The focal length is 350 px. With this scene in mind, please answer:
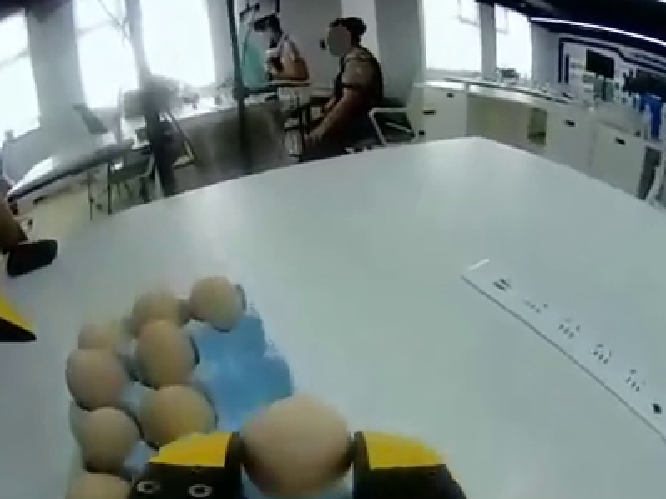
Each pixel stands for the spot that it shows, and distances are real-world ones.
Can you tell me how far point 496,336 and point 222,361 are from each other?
0.707ft

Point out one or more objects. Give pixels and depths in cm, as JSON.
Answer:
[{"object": "pale tan egg", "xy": [296, 446], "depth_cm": 9.6}, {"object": "blue moulded egg tray", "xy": [259, 366], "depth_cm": 20.6}, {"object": "round white table", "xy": [426, 257], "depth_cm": 37.6}]

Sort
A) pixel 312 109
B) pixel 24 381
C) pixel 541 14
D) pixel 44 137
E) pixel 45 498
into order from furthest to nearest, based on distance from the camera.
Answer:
pixel 541 14 > pixel 44 137 > pixel 312 109 > pixel 24 381 > pixel 45 498

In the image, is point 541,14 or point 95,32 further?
point 541,14

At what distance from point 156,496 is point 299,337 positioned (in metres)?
0.219

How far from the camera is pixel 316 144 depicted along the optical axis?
1979 mm

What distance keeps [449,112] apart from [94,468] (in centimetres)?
330.0

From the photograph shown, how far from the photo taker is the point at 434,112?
304.6 cm

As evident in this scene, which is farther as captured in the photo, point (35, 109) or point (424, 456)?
point (35, 109)

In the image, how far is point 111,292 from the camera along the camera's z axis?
13.11 inches

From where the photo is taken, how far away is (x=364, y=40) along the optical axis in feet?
11.886

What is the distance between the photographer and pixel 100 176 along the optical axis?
10.249 ft

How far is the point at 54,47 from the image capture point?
2603 millimetres

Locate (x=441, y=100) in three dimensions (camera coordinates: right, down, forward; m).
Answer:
(1.017, -1.365, 2.934)

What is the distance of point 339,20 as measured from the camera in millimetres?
1944

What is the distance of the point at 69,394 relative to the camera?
0.208 meters

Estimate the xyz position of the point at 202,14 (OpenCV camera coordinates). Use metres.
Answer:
(-1.488, -2.917, 3.380)

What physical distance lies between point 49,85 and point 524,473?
4713 mm
